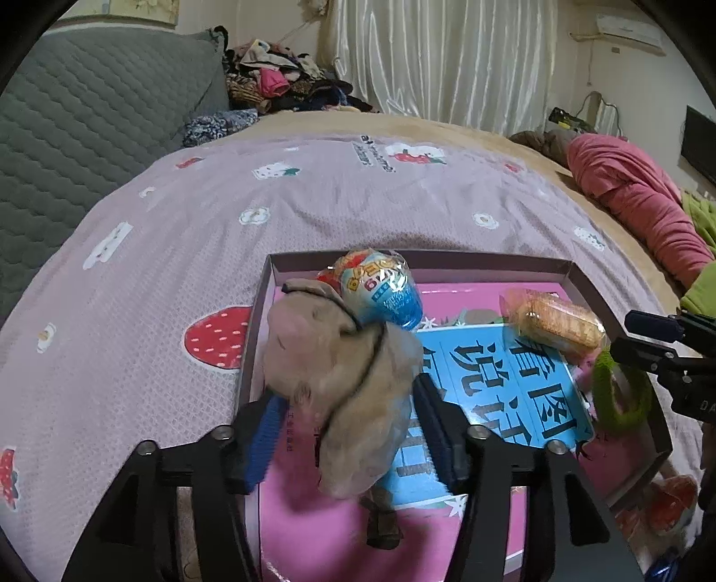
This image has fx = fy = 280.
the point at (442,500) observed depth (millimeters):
114
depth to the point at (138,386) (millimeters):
139
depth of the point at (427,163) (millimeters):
449
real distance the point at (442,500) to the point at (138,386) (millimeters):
199
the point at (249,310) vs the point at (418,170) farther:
point at (418,170)
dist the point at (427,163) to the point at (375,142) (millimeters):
161
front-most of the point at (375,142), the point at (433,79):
point at (375,142)
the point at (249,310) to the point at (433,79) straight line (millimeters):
2460
